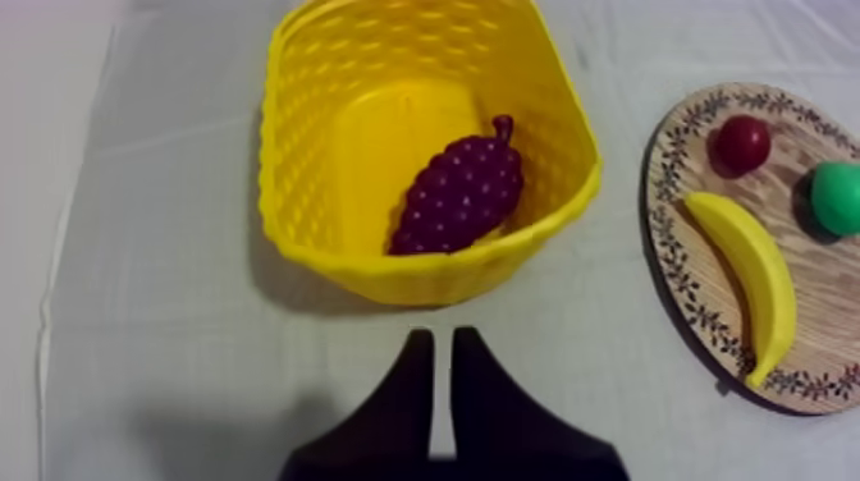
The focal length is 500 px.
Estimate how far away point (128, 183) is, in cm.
40.8
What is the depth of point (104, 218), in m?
0.40
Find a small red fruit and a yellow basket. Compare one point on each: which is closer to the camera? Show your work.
Small red fruit: at (741, 146), depth ≈ 34.8 cm
Yellow basket: at (398, 72), depth ≈ 41.4 cm
Compare the depths: 34.8 < 41.4
Answer: small red fruit
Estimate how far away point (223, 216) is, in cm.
38.6
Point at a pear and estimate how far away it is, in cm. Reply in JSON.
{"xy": [837, 174], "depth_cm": 31.4}
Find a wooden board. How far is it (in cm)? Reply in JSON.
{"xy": [813, 384], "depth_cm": 29.0}
